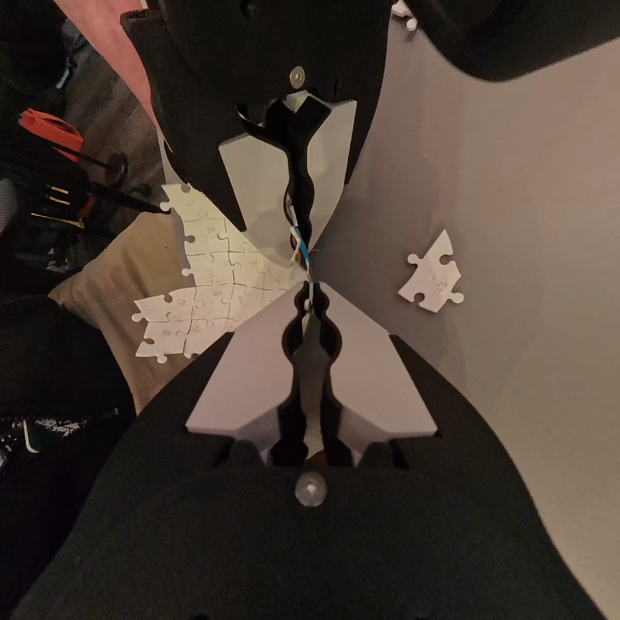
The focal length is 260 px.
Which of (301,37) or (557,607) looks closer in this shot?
(557,607)

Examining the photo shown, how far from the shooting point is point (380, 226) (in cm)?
16.2

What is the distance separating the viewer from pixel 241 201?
0.11 m

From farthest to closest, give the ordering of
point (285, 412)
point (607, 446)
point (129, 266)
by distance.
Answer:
1. point (129, 266)
2. point (607, 446)
3. point (285, 412)

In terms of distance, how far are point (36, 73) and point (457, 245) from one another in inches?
9.96

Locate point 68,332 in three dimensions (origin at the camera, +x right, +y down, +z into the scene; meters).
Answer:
(-0.270, 0.025, 0.291)

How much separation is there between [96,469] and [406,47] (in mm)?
411

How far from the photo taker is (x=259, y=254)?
188 mm

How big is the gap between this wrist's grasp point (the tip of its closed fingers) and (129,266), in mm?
293

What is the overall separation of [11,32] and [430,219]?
0.23 metres

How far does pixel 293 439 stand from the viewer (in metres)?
0.18

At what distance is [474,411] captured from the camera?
0.225ft

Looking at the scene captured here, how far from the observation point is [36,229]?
3.768 feet

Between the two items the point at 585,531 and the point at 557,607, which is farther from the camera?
the point at 585,531

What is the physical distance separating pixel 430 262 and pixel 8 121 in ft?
1.09

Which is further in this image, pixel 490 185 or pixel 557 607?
pixel 490 185

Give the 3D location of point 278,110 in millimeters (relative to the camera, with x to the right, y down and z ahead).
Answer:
(-14, -91, 118)

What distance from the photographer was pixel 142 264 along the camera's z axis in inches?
12.77

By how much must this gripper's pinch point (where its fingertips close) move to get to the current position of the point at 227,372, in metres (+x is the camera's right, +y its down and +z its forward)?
(-0.026, 0.034, -0.074)

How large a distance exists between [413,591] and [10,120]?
354 mm

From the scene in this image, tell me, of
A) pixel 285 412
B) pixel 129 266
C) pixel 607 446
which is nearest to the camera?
pixel 285 412

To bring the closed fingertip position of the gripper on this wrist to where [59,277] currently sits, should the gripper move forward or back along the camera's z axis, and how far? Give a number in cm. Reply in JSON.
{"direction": "forward", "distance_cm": 29.5}

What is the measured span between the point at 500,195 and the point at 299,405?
0.553 feet

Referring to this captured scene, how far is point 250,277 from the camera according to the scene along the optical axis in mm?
191

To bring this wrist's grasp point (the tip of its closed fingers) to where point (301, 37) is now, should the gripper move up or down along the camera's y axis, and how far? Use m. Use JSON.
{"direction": "up", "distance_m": 0.068}

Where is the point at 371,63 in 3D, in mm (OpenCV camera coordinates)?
(24, -96, 101)

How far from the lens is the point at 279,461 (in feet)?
0.59
